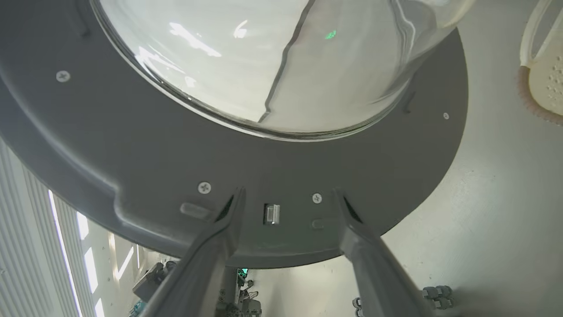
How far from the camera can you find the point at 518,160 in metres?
0.360

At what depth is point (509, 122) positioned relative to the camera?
1.245 feet

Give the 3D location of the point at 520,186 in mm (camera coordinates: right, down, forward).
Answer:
(413, 49, 353)

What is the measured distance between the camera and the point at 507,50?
396 millimetres

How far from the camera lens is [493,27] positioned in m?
0.424

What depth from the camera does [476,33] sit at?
1.501 ft

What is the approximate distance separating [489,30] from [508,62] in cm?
9.6

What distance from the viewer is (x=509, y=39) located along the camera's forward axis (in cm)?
39.5

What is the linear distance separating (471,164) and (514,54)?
0.721 feet

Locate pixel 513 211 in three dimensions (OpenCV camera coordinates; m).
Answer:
(0.405, 0.091, 0.357)

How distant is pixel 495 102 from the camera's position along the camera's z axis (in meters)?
0.407

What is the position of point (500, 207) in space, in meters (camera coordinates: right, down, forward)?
(0.400, 0.089, 0.377)

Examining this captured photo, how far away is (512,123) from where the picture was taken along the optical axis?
0.375 m

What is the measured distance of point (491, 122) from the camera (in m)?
0.410
